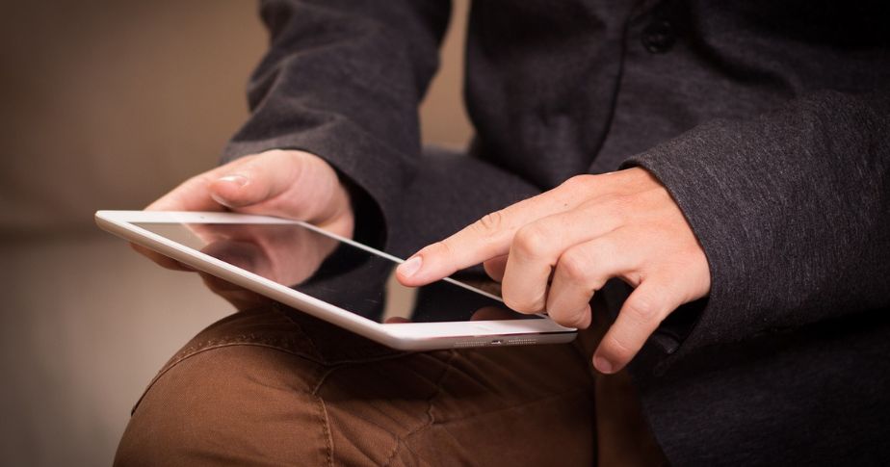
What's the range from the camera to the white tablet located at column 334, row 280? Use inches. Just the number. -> 16.5
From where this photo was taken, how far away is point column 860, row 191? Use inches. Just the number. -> 15.9
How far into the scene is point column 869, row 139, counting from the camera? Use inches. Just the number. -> 16.2
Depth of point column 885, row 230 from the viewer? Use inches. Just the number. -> 16.4
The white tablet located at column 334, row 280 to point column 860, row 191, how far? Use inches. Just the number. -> 10.0
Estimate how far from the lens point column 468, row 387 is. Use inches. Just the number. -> 17.3
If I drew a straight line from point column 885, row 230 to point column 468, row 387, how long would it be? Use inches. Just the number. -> 8.6
